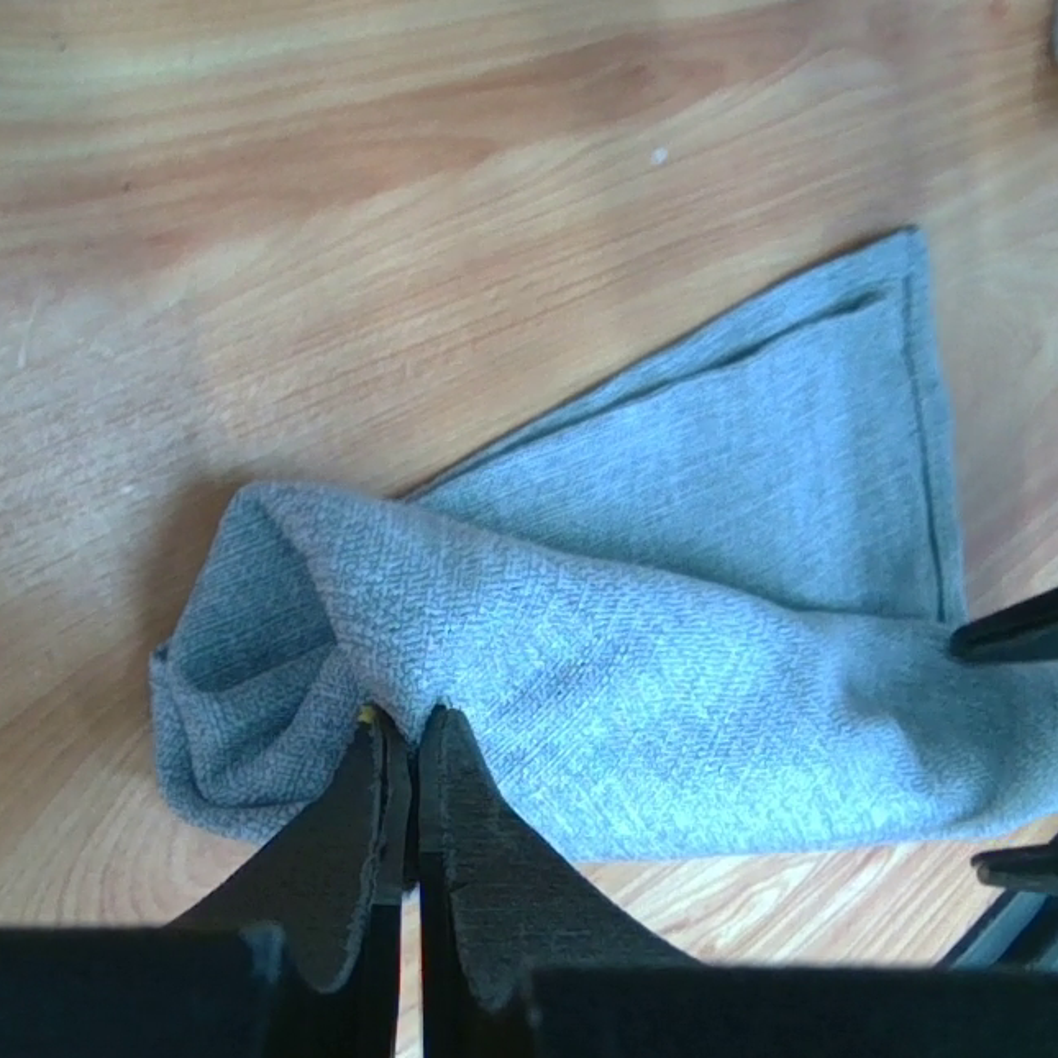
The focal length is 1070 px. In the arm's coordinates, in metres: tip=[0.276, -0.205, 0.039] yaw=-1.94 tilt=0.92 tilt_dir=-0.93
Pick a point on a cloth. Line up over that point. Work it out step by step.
Cloth: pixel (663, 588)
Going straight down, the gripper lands at: (300, 692)
Offset right in the picture ≈ 0.063 m
Offset up in the picture ≈ 0.016 m
Picture right, in the arm's axes = (cos(yaw), sin(yaw)) = (cos(-1.94), sin(-1.94)) = (-0.361, -0.933)
Picture up, in the arm's axes = (-sin(yaw), cos(yaw)) = (0.933, -0.361)
Move = offset right * picture right + offset up * picture up = 0.063 * (-0.361, -0.933) + 0.016 * (0.933, -0.361) = (-0.008, -0.065) m
New position = tip + move = (0.276, -0.205) + (-0.008, -0.065) = (0.268, -0.270) m
Distance to move = sqrt((-0.008)^2 + (-0.065)^2) = 0.065 m
Lined up before moving (within 0.02 m)? 0.065 >= 0.02, so no
